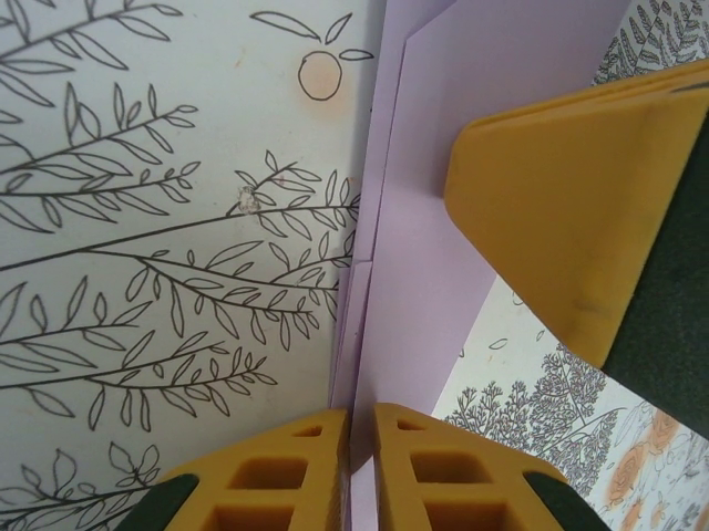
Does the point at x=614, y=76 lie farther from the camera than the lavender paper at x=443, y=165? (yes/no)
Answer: yes
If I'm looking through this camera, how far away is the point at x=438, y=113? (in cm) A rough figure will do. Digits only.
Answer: 8
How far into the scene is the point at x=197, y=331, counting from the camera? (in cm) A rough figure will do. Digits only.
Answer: 7
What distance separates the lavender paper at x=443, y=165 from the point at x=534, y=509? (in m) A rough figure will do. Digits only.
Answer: 0.06
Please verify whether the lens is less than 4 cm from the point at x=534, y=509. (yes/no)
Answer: no
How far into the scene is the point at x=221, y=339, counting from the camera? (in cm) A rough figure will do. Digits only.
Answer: 7
